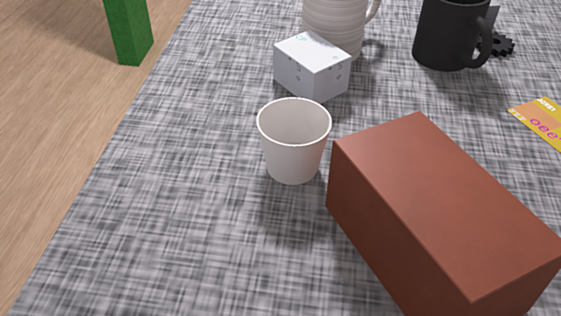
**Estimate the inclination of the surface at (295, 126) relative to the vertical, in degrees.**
About 9 deg

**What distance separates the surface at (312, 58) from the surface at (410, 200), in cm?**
About 22 cm

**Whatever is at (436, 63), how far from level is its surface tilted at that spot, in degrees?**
About 90 deg

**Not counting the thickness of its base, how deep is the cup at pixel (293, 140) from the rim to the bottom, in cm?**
About 4 cm

